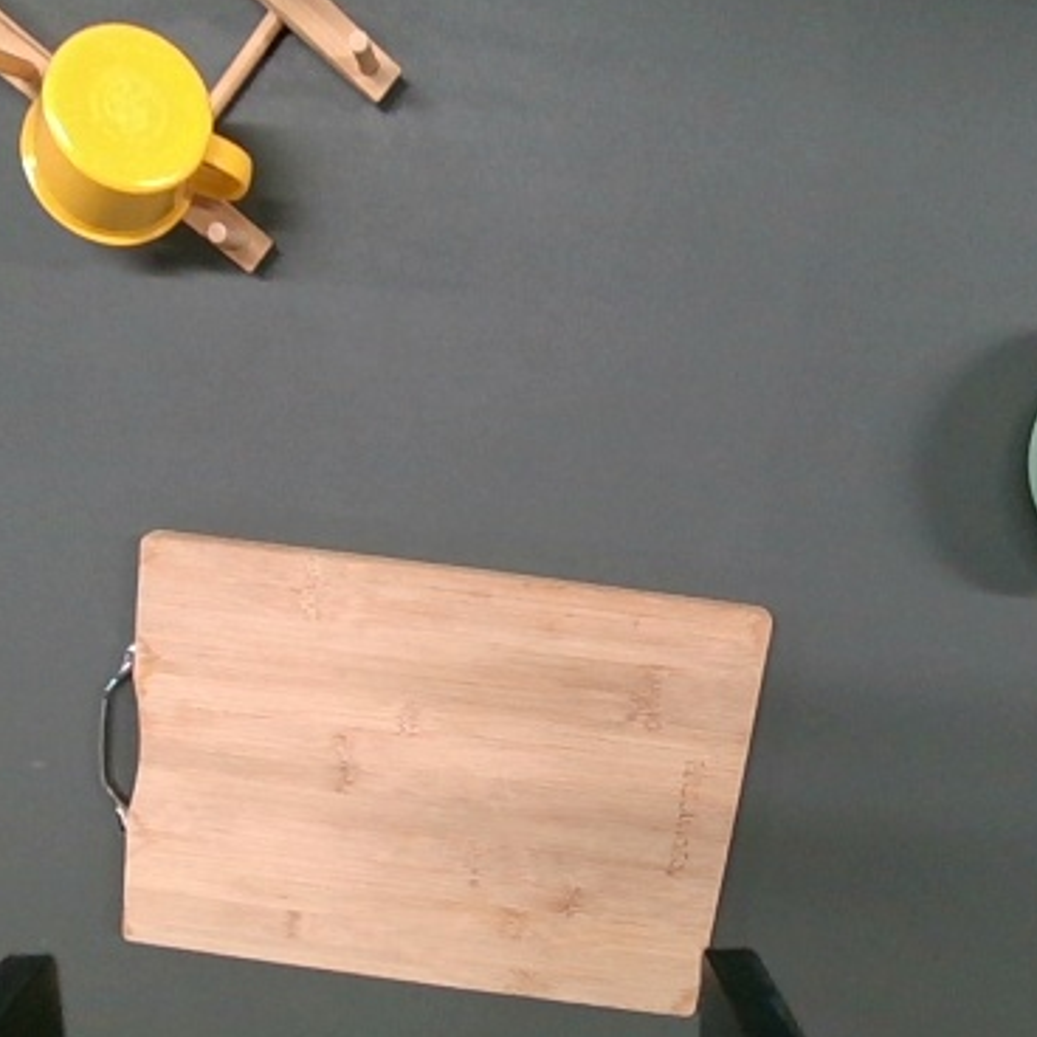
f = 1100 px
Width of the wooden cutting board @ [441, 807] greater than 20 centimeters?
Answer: Yes.
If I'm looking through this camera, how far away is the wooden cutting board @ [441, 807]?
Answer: That's 593 millimeters.
